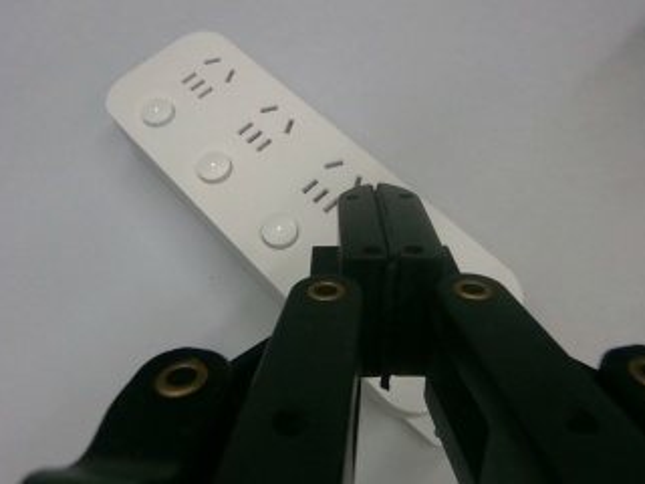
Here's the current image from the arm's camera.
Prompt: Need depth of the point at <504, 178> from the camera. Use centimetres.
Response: 21.4 centimeters.

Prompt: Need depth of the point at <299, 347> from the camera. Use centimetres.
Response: 6.4 centimeters.

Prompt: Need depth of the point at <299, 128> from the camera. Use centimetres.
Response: 19.6 centimeters.

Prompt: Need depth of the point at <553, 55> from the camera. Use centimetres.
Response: 24.2 centimeters.

